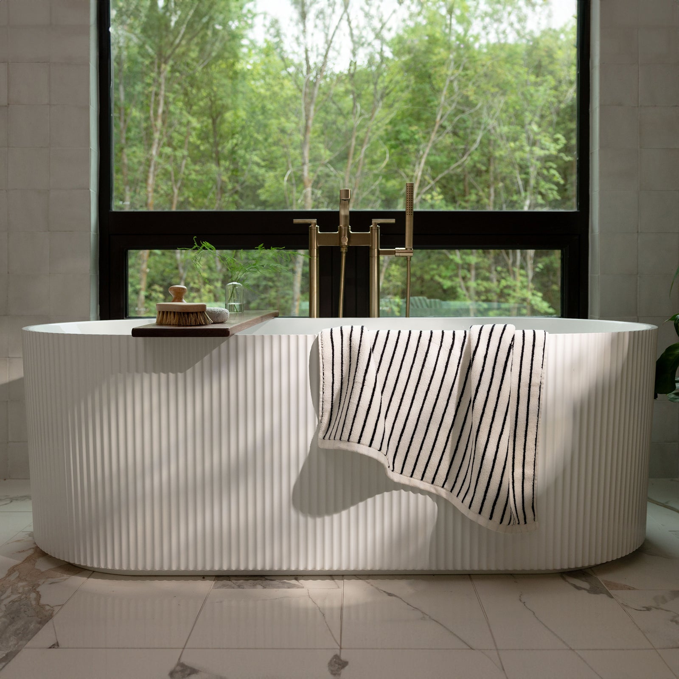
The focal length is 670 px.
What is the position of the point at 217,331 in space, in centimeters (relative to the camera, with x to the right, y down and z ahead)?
(-29, -2, 158)

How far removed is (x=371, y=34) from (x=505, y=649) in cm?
242

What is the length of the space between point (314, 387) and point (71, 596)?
2.51ft

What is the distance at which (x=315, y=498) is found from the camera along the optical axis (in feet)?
5.42

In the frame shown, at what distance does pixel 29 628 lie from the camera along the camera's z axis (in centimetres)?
144

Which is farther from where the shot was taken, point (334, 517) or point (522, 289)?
point (522, 289)

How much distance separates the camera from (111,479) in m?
1.66

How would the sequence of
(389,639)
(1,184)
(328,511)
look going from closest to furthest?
1. (389,639)
2. (328,511)
3. (1,184)

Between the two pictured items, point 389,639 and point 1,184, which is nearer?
point 389,639

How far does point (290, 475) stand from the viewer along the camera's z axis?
1653 millimetres

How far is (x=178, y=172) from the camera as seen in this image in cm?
284

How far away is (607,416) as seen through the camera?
1680 millimetres

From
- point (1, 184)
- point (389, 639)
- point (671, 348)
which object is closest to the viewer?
point (389, 639)

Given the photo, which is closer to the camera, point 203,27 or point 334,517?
point 334,517

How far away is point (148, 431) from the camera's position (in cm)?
165

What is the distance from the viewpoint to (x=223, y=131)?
111 inches

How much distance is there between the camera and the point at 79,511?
1694 mm

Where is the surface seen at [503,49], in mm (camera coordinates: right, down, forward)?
(688, -1216, 2799)

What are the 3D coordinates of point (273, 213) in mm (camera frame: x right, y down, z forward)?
(-277, -525, 2789)

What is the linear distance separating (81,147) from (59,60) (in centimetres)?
35

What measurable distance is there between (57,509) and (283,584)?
2.03 feet

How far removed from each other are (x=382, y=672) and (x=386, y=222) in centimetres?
175

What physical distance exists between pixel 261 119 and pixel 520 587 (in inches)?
82.4
